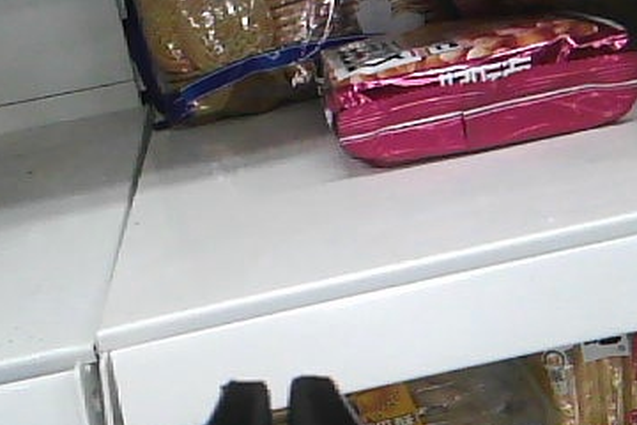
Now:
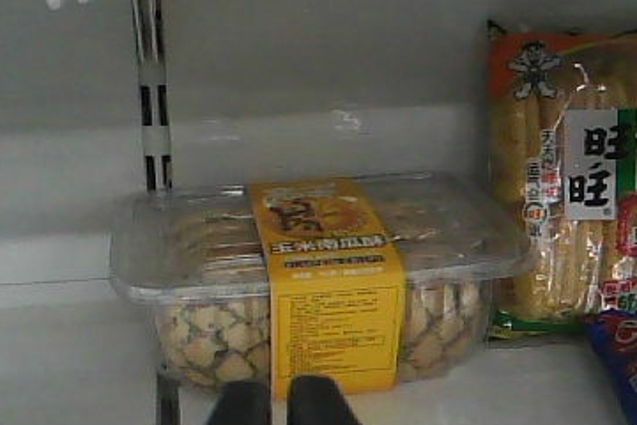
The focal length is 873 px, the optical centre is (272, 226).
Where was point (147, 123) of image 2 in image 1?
hidden
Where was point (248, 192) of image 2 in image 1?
hidden
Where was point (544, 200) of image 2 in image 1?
[560, 350]
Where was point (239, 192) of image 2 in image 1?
hidden
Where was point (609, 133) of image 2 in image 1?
hidden
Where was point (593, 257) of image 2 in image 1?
[616, 388]
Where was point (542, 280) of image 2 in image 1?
[570, 416]
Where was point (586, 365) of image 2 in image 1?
out of view
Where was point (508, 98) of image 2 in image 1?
hidden
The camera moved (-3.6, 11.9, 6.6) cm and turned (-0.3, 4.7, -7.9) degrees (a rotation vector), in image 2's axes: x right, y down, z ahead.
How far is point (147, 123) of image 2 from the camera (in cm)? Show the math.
In image 1: hidden, so can't triangulate
Depth ≈ 58.8 cm
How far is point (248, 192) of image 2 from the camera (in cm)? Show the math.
In image 1: hidden, so can't triangulate
Depth ≈ 57.7 cm
